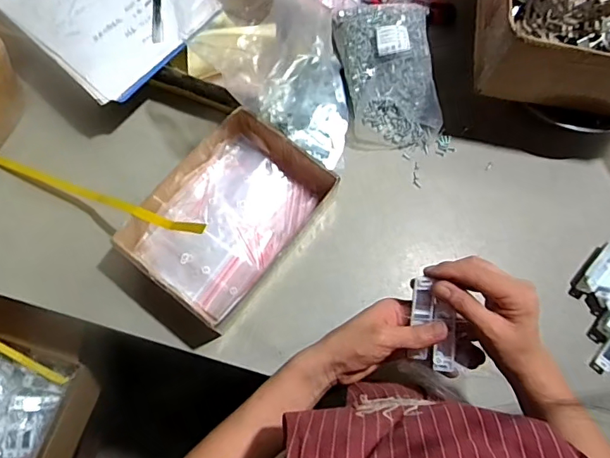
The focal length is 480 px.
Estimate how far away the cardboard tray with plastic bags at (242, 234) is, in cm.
64.6
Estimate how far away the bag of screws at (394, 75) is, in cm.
70.9
